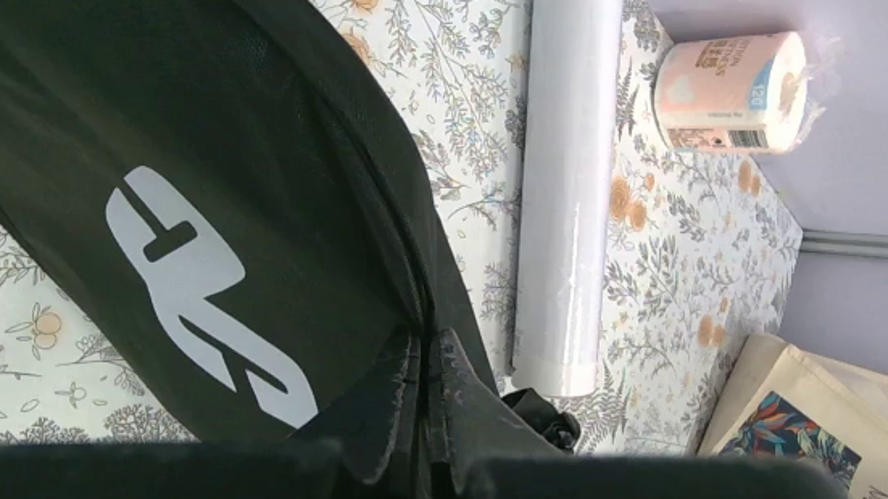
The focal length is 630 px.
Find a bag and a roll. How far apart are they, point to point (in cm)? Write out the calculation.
Bag: pixel (792, 404), depth ~ 74.0 cm
Roll: pixel (727, 92), depth ~ 56.1 cm
Offset in the image plane ~ 36.2 cm
Depth offset = 74.0 - 56.1 = 17.9 cm
Straight-line distance = sqrt(offset in the image plane**2 + depth offset**2) = sqrt(36.2**2 + 17.9**2) = 40.4 cm
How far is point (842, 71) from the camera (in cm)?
60.0
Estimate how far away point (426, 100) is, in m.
0.418
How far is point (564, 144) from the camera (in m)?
0.451
